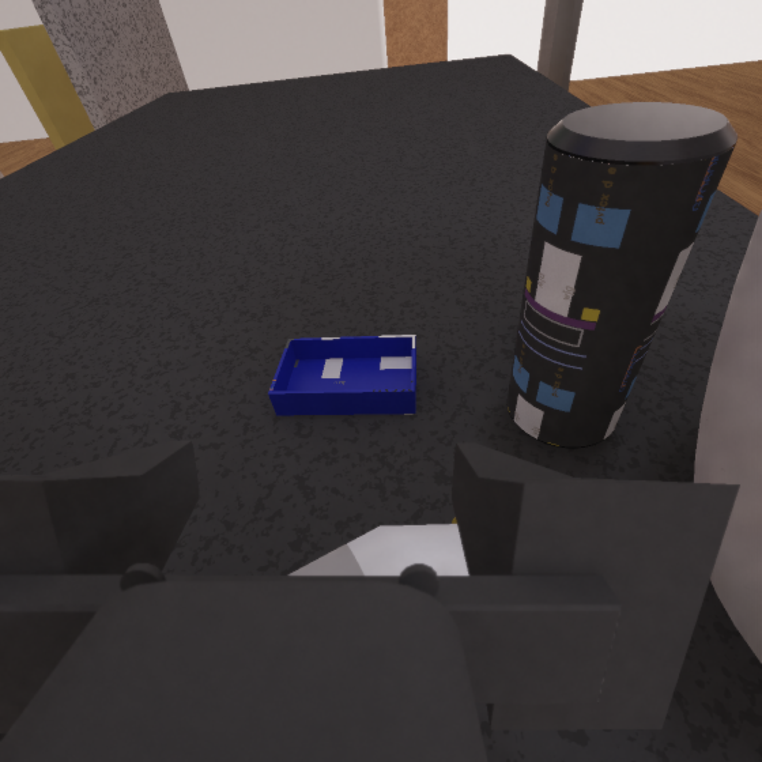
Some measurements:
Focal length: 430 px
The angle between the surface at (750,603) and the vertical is 16 degrees.
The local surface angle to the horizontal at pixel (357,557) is 27 degrees.
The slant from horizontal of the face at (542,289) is 90 degrees.
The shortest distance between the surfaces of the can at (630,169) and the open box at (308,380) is 48mm.
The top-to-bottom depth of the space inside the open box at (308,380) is 16mm.
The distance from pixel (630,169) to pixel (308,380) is 189mm.
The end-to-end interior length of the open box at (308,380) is 75mm.
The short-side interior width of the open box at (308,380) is 44mm.
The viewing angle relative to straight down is 47 degrees.
